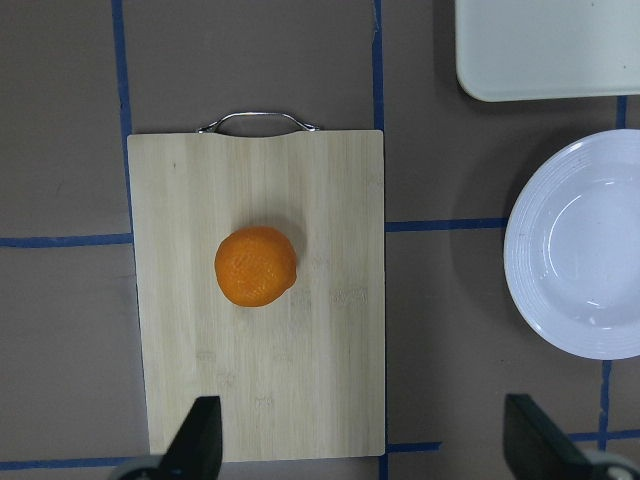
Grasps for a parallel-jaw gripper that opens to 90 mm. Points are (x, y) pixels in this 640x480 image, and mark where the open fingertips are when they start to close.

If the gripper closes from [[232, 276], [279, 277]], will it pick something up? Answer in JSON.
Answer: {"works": false, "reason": "too_narrow"}

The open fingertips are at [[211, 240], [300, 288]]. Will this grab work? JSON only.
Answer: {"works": true}

